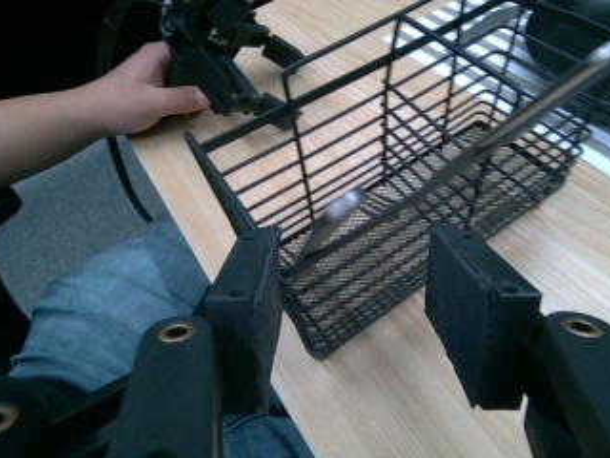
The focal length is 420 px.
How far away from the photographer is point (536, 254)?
0.27m

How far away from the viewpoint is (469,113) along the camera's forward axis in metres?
0.36

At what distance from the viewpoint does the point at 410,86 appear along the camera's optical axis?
1.284 feet

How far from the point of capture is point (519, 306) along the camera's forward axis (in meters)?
0.07

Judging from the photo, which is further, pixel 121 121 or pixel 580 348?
pixel 121 121

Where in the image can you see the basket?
(395, 123)

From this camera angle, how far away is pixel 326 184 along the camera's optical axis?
12.26 inches

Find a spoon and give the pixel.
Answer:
(338, 216)

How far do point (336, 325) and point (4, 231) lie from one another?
4.598 ft

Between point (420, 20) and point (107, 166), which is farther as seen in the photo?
point (107, 166)

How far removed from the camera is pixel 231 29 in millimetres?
355

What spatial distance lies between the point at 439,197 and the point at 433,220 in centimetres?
2.1

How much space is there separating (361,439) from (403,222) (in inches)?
5.81

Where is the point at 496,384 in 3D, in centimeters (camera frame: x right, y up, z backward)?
(3.4, -2.8, -7.2)

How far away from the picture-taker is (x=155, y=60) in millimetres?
376

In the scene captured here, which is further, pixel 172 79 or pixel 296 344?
pixel 172 79

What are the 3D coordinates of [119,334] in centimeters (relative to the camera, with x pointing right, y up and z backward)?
(-16.5, -9.4, -37.5)

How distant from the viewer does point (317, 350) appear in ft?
0.78

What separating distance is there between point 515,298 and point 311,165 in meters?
0.30
